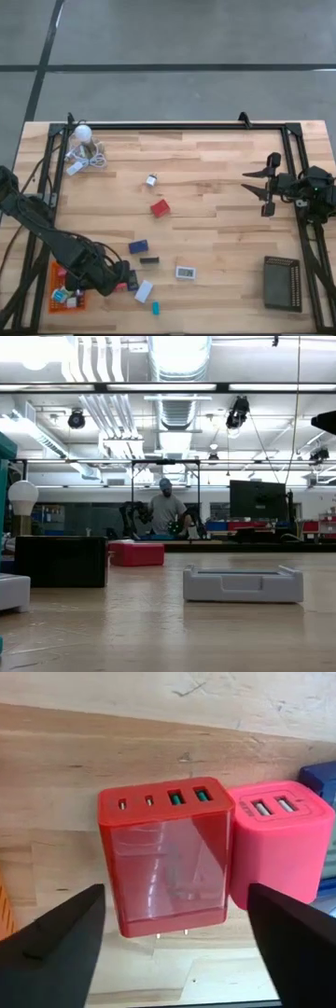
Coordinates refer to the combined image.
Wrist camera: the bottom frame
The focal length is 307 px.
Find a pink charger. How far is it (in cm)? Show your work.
Position in the image: (280, 852)
Opposite edges: (232, 845), (329, 843)
Size in pixels = √((329 − 232)² + (845 − 843)²) = 97 px
Actual size ≈ 3.2 cm
Distance from the camera = focal length × actual size ÷ size in pixels = 307 × 3.2 ÷ 97 = 10.1 cm
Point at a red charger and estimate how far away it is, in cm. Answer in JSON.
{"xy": [165, 861], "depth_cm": 10.5}
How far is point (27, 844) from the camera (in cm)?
12.0
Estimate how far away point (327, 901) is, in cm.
15.3
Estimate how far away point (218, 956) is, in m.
0.180
